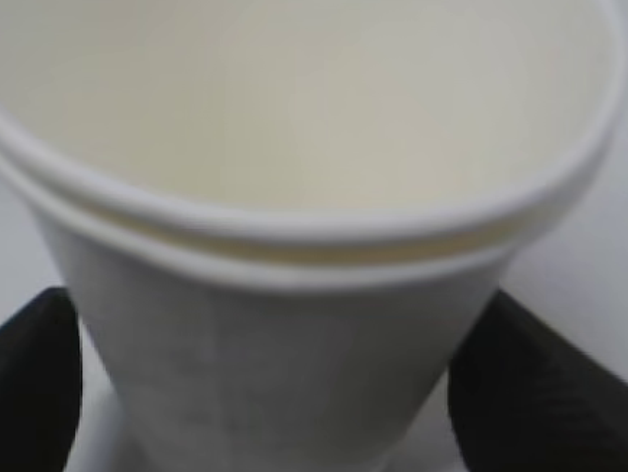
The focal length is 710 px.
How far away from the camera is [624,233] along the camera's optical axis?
6.83 inches

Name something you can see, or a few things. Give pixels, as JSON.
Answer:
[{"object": "cup", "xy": [282, 225]}]

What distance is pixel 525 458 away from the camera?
9.5 cm

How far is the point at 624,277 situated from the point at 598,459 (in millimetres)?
99

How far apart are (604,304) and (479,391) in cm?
6.3

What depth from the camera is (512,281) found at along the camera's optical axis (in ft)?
0.529

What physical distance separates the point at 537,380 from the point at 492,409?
0.052ft

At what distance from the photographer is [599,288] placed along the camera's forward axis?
0.532ft

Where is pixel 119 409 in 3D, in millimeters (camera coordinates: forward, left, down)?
(137, 37, 33)

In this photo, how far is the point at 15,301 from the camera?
5.97 inches

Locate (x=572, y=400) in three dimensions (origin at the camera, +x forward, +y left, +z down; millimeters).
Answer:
(85, -29, 19)

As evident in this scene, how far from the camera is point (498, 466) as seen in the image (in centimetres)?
10.5

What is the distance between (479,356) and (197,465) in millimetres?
44

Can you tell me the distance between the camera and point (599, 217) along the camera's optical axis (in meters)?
0.176

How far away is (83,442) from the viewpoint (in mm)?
133
